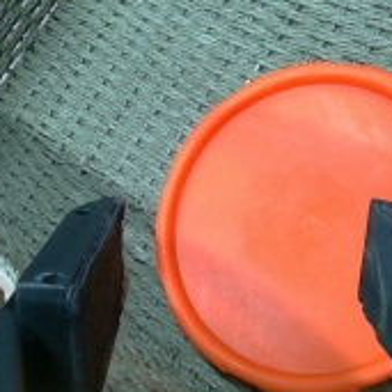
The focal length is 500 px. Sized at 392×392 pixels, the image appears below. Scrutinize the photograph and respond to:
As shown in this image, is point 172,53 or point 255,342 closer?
point 255,342

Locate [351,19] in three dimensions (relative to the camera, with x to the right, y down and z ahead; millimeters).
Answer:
(84, -95, 268)

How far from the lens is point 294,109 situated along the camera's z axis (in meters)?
0.24

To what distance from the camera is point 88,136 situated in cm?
32.4

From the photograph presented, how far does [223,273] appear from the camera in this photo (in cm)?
23.6

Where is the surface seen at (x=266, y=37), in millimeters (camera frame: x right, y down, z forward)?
(41, -91, 288)

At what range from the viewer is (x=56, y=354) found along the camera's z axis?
2.83 inches

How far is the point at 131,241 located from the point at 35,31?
0.19 m

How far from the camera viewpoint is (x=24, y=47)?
0.37 meters

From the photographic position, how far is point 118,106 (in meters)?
0.32

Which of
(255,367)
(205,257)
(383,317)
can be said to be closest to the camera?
(383,317)

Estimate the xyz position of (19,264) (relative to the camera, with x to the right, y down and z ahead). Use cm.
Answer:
(-8.5, 3.3, 23.8)

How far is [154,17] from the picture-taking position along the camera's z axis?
1.094 ft

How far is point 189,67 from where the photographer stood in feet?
1.00

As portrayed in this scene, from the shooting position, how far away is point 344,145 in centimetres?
22.8

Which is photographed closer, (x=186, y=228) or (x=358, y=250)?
(x=358, y=250)

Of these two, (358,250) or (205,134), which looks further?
(205,134)

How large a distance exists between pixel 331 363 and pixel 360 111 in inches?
4.41

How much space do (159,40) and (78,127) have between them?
78 mm

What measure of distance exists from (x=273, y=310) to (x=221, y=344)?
1.13 inches

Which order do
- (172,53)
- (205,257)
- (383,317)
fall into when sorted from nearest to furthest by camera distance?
(383,317) → (205,257) → (172,53)

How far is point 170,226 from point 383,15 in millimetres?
156

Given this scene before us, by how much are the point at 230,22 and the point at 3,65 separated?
6.93 inches
